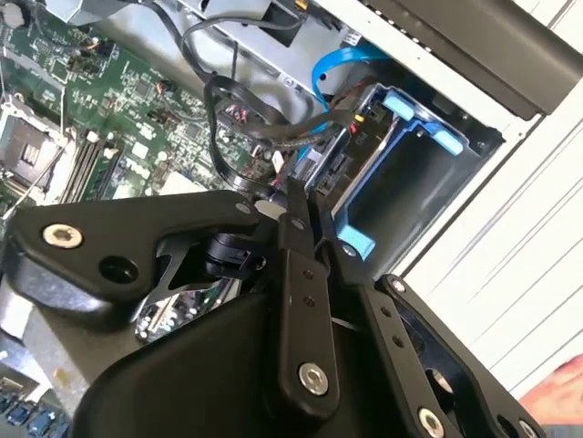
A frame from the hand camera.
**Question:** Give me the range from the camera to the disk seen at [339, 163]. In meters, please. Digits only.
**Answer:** 0.205

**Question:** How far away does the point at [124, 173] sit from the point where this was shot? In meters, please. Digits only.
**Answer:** 0.359

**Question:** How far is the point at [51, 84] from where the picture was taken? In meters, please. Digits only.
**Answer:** 0.339

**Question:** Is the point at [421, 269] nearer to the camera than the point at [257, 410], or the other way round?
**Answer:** point at [257, 410]

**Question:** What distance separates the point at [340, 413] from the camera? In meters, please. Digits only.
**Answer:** 0.069

